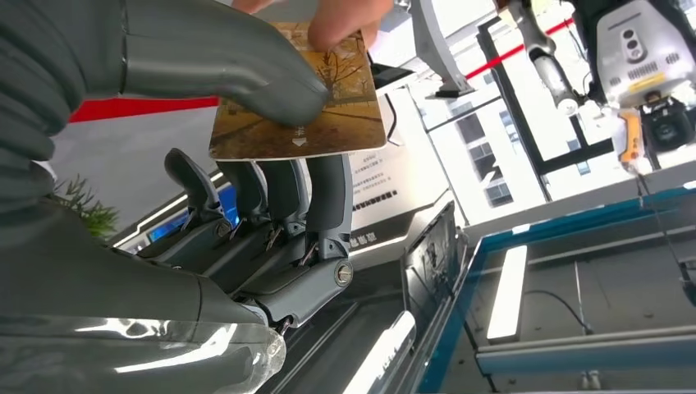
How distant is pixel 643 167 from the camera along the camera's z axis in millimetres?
1374

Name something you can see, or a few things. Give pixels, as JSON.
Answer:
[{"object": "card", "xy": [346, 123]}]
